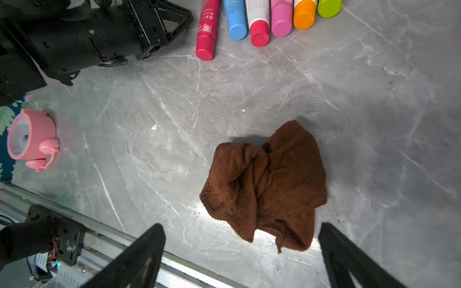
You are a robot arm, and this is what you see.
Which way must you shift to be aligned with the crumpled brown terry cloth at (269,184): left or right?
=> From the hand's current position, the crumpled brown terry cloth at (269,184) is to the right.
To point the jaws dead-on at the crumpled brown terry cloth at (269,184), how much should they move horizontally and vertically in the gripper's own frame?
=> To line the gripper up with the crumpled brown terry cloth at (269,184) in its own frame, it should move 0.042 m right and 0.050 m down.
